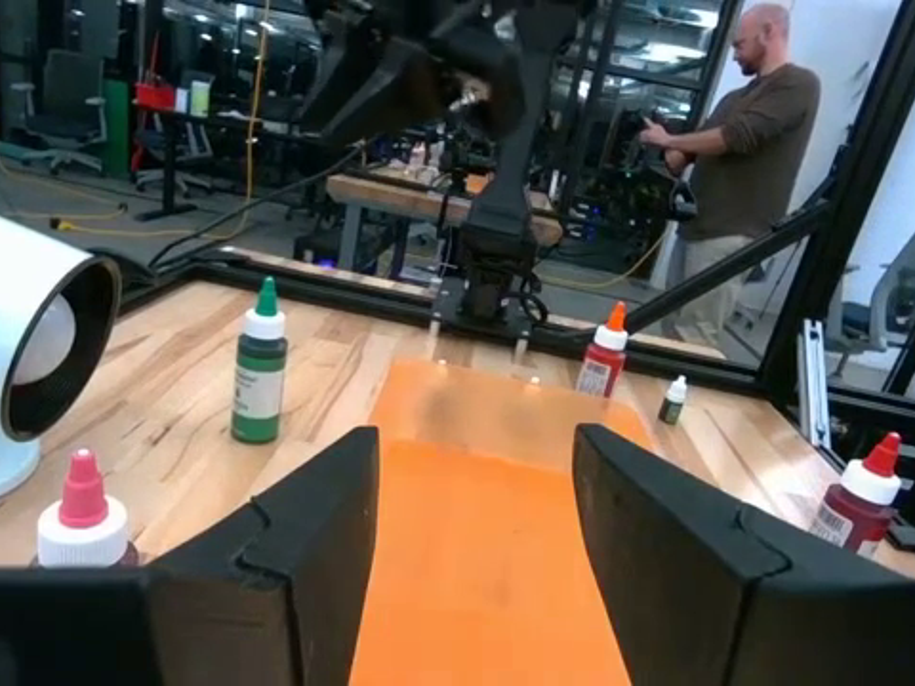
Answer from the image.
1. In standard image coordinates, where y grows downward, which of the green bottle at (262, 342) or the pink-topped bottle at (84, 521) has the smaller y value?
the green bottle
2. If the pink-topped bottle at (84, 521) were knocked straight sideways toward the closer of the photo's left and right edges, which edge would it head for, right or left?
left
